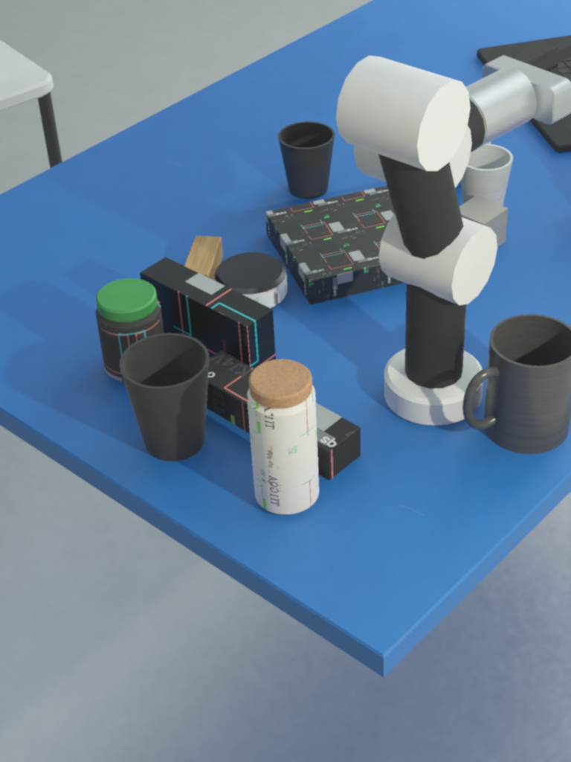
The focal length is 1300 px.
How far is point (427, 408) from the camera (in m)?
1.34
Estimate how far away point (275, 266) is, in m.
1.54
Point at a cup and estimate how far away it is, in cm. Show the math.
Pixel: (307, 158)
Opposite edges: (306, 121), (306, 199)
Size in pixels = 199 − 121 = 78 px
Actual size ≈ 10.2 cm
Distance from the camera = focal length × actual size ÷ size in pixels = 1300 × 10.2 ÷ 78 = 170.0 cm
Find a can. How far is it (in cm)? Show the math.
Pixel: (254, 277)
Opposite edges: (225, 259), (286, 289)
Size in pixels = √((286 − 225)² + (289 − 259)²) = 68 px
Actual size ≈ 8.4 cm
Distance from the camera = focal length × actual size ÷ size in pixels = 1300 × 8.4 ÷ 68 = 160.6 cm
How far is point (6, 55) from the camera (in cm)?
269.1
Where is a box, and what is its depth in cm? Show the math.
Pixel: (212, 313)
Opposite edges: (156, 292), (274, 350)
Size in pixels = √((274 − 156)² + (350 − 292)²) = 131 px
Actual size ≈ 15.0 cm
Distance from the camera = focal length × actual size ÷ size in pixels = 1300 × 15.0 ÷ 131 = 148.9 cm
